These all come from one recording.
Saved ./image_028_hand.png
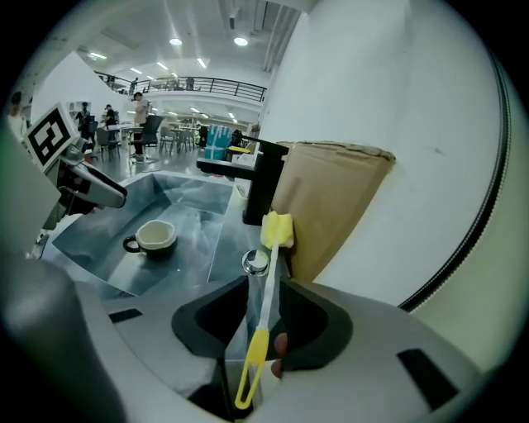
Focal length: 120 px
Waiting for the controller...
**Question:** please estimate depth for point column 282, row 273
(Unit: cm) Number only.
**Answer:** 18.5

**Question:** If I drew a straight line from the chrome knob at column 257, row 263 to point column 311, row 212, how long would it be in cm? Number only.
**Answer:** 12.0

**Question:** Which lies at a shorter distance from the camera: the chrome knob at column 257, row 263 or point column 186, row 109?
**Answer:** chrome knob at column 257, row 263

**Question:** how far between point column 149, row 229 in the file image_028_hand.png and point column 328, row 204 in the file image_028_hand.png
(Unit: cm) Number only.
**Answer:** 39.3

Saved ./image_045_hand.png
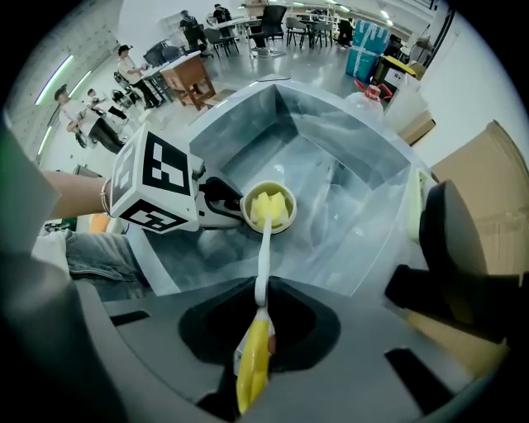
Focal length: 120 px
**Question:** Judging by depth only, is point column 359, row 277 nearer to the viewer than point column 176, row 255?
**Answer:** yes

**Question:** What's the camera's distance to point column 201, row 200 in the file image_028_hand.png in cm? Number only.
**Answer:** 46.7

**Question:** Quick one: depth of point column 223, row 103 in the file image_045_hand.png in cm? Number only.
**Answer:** 20.2

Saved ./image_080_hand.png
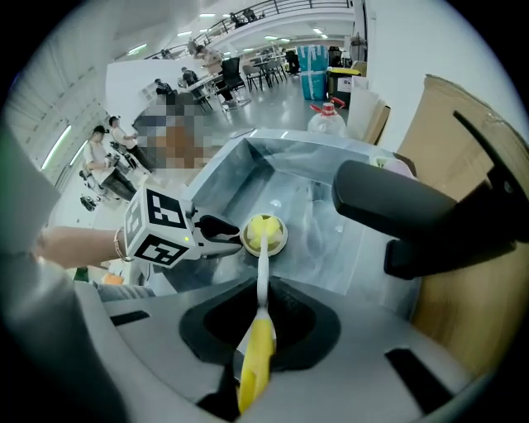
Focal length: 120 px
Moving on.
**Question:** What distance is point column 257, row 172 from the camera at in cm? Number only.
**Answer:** 42.3

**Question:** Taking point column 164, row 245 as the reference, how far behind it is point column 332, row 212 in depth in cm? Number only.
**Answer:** 19.2

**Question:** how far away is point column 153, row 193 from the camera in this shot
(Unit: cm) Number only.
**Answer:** 12.4

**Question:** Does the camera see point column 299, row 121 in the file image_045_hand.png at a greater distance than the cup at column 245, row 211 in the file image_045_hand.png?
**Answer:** yes

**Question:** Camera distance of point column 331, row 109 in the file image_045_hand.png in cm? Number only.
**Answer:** 18.6

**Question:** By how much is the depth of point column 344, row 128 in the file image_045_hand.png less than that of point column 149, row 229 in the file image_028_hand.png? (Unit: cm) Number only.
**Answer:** 4.6

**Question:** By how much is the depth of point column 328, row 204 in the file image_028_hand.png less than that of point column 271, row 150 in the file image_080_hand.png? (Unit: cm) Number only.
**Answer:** 17.8

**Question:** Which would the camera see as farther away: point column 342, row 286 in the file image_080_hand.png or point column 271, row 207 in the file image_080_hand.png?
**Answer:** point column 271, row 207 in the file image_080_hand.png

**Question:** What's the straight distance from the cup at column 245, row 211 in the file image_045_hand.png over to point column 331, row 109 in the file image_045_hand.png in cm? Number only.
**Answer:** 26.6

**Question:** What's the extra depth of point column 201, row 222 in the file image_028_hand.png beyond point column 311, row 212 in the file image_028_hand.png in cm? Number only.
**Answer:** 23.1

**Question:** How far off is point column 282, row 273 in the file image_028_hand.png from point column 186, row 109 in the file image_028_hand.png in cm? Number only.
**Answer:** 670.8

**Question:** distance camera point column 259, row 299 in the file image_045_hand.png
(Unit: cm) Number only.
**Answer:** 9.5

